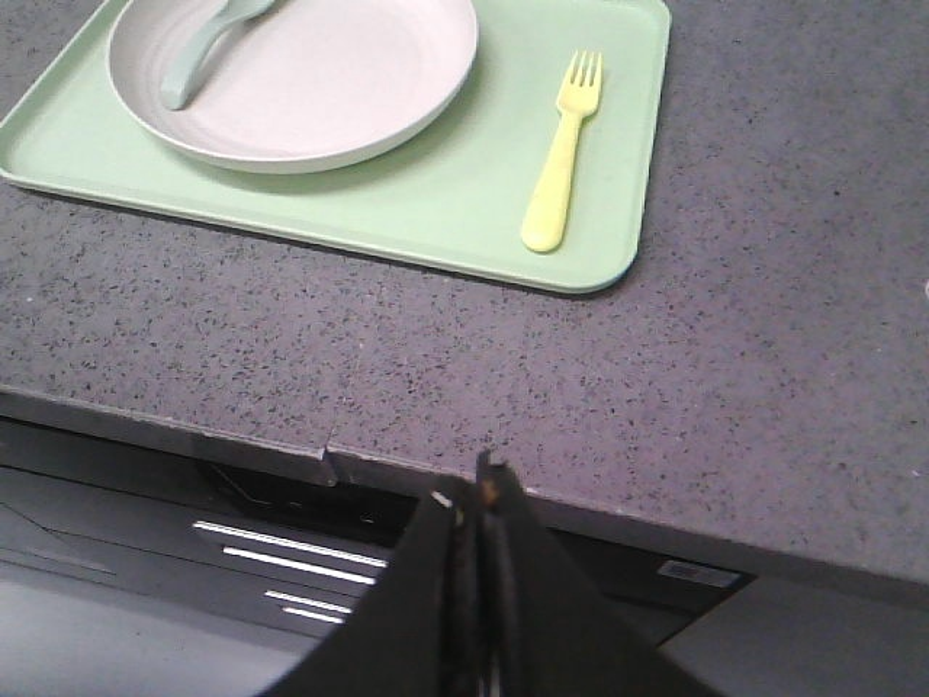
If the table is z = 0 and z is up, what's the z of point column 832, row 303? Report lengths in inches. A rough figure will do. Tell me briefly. Measured up from the table, point column 832, row 303 is at 0 inches.
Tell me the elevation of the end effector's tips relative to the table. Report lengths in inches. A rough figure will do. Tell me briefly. The fingertips are 7 inches off the table.
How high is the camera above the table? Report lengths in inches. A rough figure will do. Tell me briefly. The camera is 12 inches above the table.
